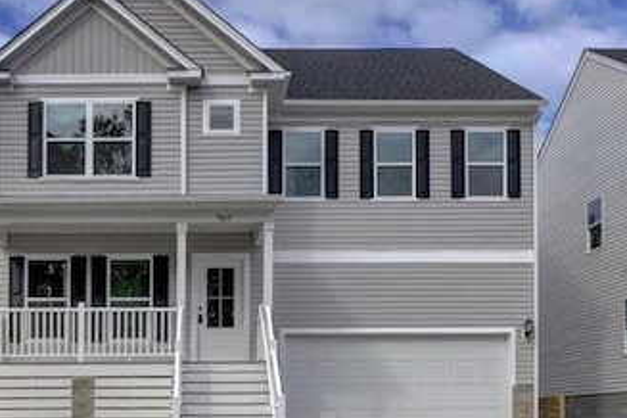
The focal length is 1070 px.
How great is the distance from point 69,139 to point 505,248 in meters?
8.80

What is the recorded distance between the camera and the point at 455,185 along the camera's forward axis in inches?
859

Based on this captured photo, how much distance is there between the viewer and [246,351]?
66.6 ft

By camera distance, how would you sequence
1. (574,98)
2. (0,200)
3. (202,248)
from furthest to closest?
(574,98), (202,248), (0,200)

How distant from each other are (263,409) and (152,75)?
686cm

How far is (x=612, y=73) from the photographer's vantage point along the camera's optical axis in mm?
26109

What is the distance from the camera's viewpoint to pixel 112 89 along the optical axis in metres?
19.7

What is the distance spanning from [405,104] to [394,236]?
2.65m

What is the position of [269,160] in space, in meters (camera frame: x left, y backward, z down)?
(0.89, -21.60, -0.98)

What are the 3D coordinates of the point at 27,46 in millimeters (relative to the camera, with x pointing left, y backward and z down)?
(5253, -19458, -2991)

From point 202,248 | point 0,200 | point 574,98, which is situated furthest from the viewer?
point 574,98

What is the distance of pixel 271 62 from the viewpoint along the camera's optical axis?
20155 mm

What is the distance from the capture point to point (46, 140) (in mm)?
19501

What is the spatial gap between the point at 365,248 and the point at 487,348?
3.13 metres

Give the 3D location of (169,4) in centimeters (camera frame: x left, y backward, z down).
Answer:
(276, -2056, -393)

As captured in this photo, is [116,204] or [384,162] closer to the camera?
[116,204]

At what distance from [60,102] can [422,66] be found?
8449 mm

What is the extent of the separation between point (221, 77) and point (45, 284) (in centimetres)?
514

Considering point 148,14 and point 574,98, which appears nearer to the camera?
point 148,14

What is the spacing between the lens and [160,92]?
1986 cm

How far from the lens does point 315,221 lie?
2160 centimetres

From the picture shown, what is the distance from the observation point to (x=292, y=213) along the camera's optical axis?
2159cm
